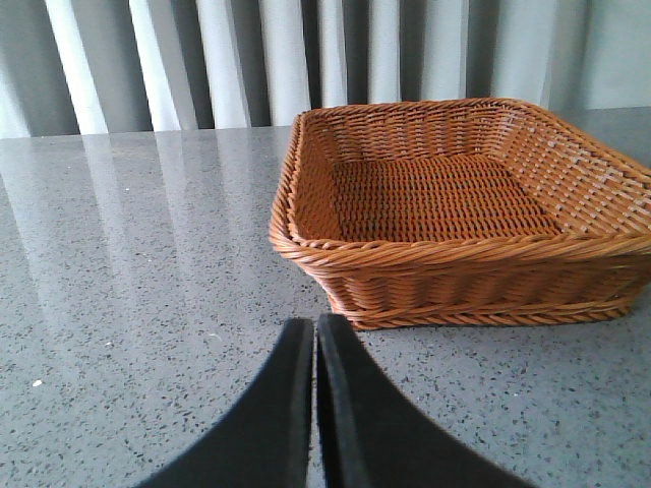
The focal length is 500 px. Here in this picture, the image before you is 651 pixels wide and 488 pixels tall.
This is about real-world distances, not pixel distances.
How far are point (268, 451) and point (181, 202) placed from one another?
472mm

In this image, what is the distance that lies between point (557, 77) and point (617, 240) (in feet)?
1.770

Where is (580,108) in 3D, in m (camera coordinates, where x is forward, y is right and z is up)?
(0.761, 0.385, 0.172)

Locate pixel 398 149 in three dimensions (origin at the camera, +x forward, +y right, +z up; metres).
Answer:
(0.544, 0.078, 0.078)

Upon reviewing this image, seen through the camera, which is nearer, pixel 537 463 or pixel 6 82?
pixel 537 463

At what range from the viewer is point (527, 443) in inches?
9.18

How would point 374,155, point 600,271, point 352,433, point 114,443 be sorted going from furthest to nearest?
point 374,155, point 600,271, point 114,443, point 352,433

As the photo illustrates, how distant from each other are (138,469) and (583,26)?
2.532 feet

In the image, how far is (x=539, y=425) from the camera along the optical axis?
0.242 meters

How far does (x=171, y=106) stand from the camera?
0.740 metres

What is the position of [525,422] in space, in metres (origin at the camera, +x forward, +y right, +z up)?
(0.244, 0.097, -0.098)

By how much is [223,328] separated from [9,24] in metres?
0.655

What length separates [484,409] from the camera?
0.252 meters

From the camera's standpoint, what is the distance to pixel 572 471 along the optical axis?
22.0 cm

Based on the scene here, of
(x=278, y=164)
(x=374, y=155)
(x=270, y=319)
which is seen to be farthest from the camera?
(x=278, y=164)

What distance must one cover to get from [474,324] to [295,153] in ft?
0.667

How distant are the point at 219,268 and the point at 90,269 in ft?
0.346

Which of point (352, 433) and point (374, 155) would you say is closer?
point (352, 433)

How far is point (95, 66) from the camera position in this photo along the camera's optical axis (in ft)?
2.371

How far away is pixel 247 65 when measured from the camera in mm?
740

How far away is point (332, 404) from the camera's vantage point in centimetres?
8.1

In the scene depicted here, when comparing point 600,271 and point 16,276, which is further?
point 16,276

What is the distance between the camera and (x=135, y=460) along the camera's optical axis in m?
0.236
